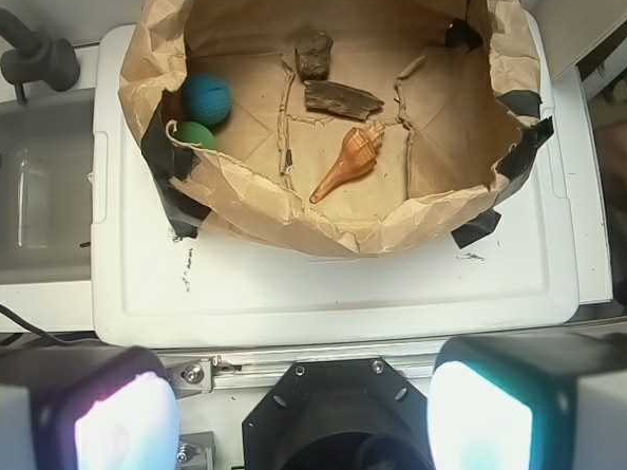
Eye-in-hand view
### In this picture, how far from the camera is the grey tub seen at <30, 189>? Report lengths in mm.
Around 316 millimeters.

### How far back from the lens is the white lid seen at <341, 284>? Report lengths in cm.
Looks like 28.7 centimeters.

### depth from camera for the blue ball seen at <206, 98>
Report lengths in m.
The camera is 0.273 meters from the blue ball seen at <206, 98>.

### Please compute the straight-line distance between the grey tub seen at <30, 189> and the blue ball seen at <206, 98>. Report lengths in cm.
My estimate is 21.0 centimeters.

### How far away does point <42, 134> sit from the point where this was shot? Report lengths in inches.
Roughly 12.5 inches from the viewpoint.

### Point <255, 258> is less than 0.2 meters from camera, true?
nope

